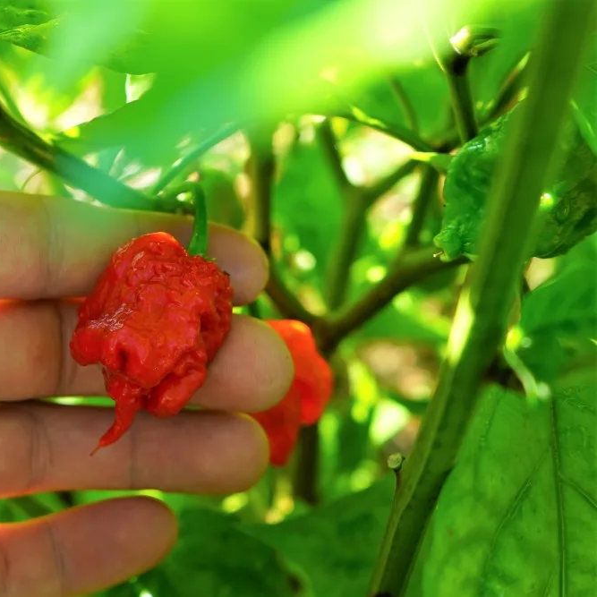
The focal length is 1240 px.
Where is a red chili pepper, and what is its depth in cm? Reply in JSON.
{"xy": [153, 327], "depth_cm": 28.2}
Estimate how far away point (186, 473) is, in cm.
34.1
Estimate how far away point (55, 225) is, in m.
0.312
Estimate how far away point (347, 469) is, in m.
0.428
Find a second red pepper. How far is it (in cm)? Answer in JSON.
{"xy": [298, 393], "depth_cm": 33.3}
